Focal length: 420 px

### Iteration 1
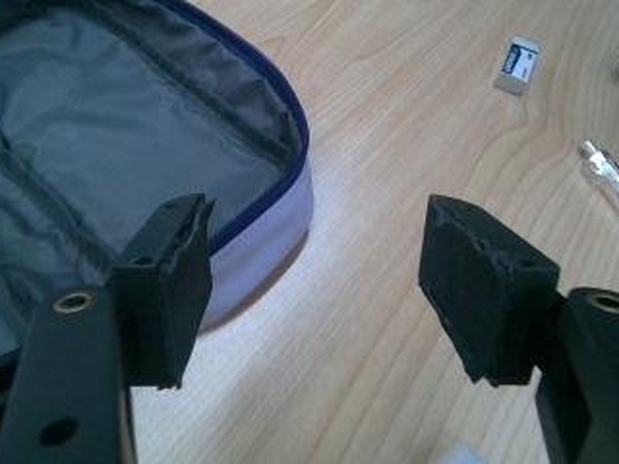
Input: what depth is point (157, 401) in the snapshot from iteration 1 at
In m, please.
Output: 0.162 meters

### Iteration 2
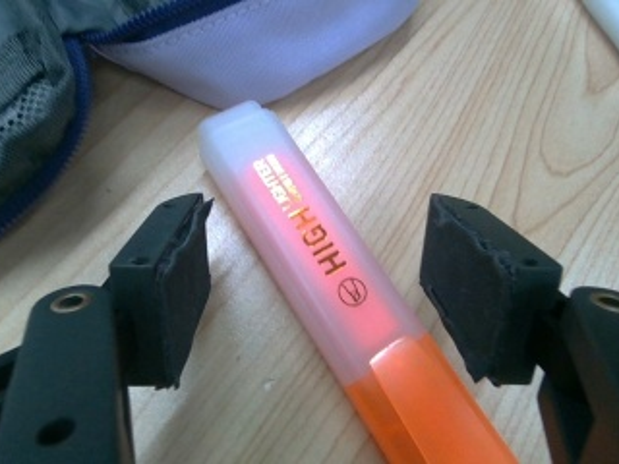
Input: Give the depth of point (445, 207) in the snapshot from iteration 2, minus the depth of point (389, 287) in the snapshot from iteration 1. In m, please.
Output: -0.103 meters
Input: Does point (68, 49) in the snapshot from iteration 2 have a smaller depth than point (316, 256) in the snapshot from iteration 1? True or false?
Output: True
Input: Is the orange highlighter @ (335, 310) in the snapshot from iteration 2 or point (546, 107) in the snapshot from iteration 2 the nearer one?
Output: The orange highlighter @ (335, 310) in the snapshot from iteration 2
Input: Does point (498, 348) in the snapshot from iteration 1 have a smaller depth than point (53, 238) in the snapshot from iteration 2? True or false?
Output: True
